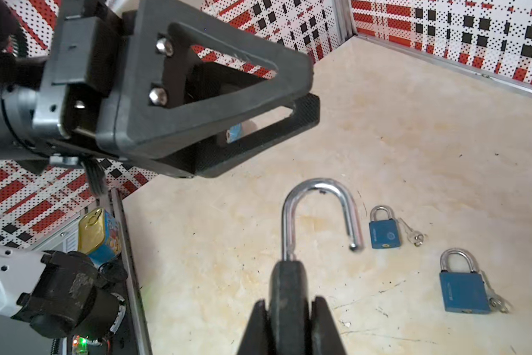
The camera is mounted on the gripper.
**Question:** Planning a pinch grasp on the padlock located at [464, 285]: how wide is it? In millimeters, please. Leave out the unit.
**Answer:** 46

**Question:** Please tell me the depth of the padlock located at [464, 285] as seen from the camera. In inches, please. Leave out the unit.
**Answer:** 13.2

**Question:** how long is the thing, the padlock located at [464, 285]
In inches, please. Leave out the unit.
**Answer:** 2.9

